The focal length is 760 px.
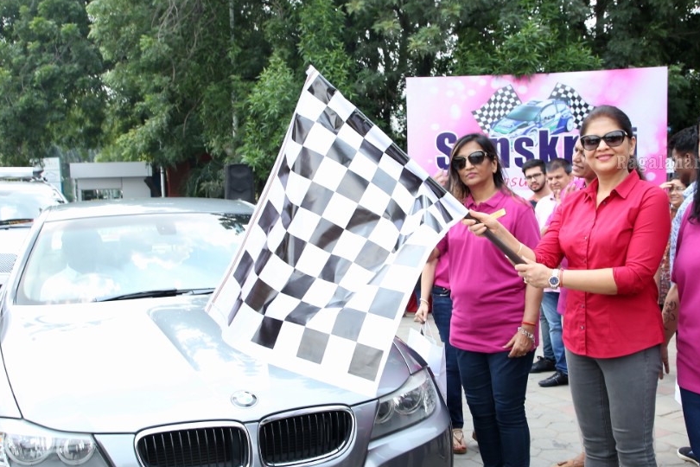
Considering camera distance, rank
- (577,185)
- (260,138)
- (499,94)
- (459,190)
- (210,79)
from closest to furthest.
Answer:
1. (459,190)
2. (577,185)
3. (499,94)
4. (260,138)
5. (210,79)

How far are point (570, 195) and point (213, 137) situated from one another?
1231 cm

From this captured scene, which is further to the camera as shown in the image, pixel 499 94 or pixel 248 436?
pixel 499 94

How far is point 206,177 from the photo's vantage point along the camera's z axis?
59.5 feet

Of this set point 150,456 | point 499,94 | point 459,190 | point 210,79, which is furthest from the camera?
point 210,79

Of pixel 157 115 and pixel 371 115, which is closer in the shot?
pixel 371 115

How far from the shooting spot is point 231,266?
9.57 feet

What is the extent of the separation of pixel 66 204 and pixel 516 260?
363cm

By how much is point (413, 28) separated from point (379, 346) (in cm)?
985

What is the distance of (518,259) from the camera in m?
2.75

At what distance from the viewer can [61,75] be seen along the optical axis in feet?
69.0

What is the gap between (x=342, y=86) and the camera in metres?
11.2

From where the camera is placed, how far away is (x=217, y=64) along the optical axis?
14148mm

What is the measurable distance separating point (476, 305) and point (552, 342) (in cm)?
320

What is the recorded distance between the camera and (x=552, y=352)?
6.76 m

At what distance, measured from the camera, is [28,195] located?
979 centimetres

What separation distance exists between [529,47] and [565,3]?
1.64 m

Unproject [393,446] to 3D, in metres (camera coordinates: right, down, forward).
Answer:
(0.17, 0.82, 2.87)

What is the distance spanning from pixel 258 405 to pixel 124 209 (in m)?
2.33

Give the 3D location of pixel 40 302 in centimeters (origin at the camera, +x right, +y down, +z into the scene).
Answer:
(-156, 35, 385)

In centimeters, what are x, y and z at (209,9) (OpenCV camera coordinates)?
(-246, -391, 1359)

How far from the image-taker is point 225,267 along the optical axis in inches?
166

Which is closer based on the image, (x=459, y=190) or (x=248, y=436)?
(x=248, y=436)
